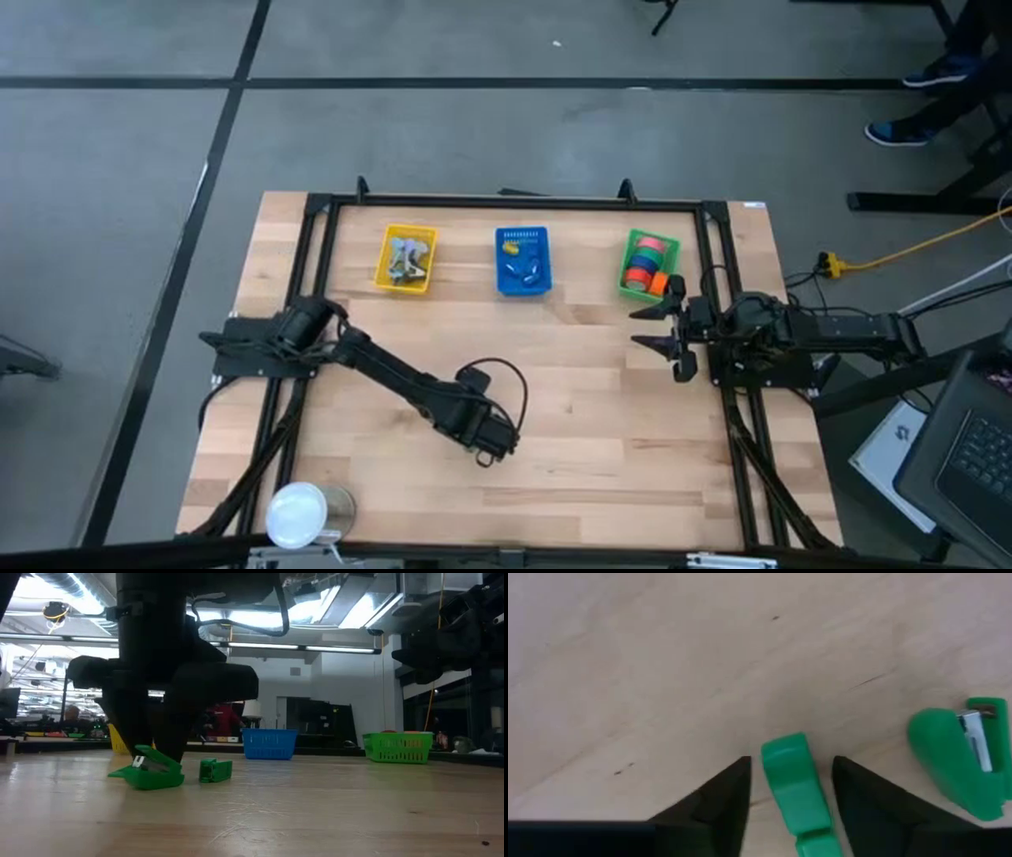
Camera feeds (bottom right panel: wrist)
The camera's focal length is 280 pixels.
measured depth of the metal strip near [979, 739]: 9.4 cm.
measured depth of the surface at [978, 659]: 9.6 cm.
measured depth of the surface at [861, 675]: 10.3 cm.
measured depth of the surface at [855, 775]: 8.5 cm.
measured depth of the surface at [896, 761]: 10.5 cm.
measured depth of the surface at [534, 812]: 13.7 cm.
